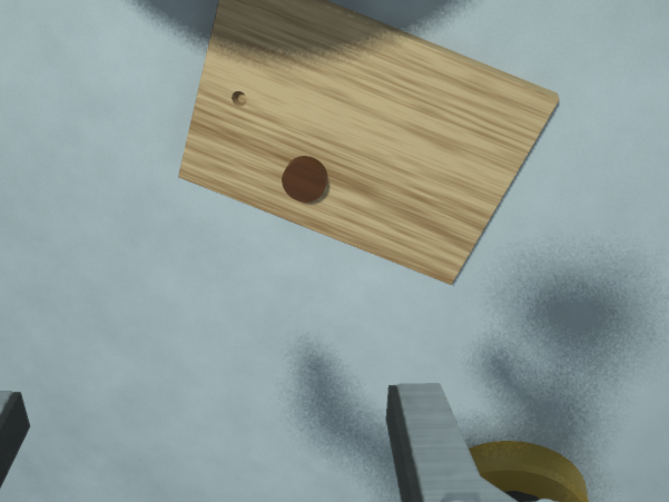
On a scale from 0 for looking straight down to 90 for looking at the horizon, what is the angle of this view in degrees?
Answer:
33
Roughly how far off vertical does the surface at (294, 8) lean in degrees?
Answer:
90
